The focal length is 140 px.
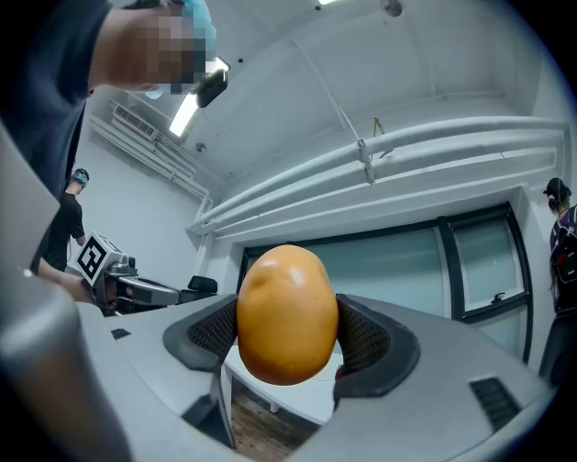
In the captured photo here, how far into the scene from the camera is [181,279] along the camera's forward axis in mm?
2196

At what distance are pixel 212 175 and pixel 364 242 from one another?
3155mm

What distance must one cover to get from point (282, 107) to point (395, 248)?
228.0 cm

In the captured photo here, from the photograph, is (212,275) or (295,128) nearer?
(295,128)

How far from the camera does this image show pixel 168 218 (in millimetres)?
2173

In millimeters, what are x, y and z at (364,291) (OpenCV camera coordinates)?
(777, 624, 1254)

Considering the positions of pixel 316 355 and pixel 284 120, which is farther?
pixel 284 120

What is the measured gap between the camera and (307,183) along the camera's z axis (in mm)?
1229

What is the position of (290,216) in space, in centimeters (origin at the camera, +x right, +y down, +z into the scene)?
(2.2, -18.2, 170.3)

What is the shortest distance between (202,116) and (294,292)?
9.087ft

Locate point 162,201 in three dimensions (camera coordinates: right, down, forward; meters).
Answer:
(-2.417, -0.551, 2.099)

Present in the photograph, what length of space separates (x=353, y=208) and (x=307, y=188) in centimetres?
49.9

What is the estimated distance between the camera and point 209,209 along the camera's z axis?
8.604 feet

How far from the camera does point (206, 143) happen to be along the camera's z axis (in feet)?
6.861

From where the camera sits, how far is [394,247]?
1.223 meters

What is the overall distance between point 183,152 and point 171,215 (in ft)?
4.147

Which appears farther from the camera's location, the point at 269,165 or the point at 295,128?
the point at 269,165

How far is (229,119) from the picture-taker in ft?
5.644

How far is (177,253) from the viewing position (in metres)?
2.242

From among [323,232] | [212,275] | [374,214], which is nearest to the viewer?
[374,214]

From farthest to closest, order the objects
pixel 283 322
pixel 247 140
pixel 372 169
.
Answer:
1. pixel 247 140
2. pixel 372 169
3. pixel 283 322

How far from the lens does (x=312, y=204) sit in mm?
1459

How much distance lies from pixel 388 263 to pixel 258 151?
2559 millimetres
